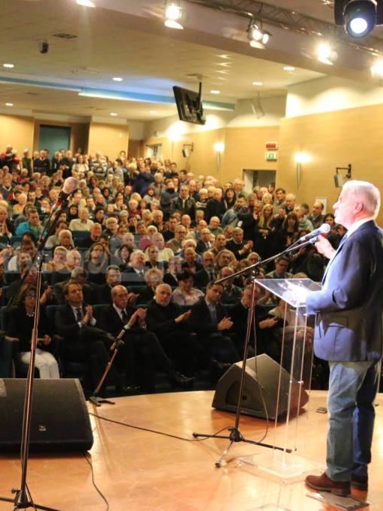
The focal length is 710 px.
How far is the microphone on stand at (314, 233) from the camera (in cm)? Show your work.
Edges: (299, 242), (328, 223)
Physical size ≈ 14.2 cm
Apparent size = √((328 - 299)² + (242 - 223)²) = 35 px
Depth = focal length · physical size / apparent size = 710 · 14.2 / 35 = 288.1 cm
